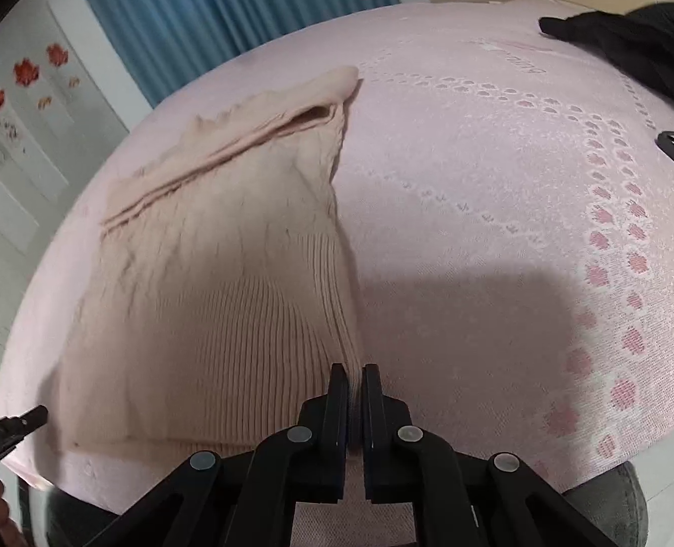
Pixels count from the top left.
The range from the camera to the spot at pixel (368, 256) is 0.172 m.
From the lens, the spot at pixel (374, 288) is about 0.159 m away.
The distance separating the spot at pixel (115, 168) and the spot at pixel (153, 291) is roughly 0.773 m.
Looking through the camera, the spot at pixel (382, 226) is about 0.183 m away.
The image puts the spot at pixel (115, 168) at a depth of 0.703 m.
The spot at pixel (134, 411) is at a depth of 0.164 m.
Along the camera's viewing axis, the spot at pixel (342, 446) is 0.074 m out.
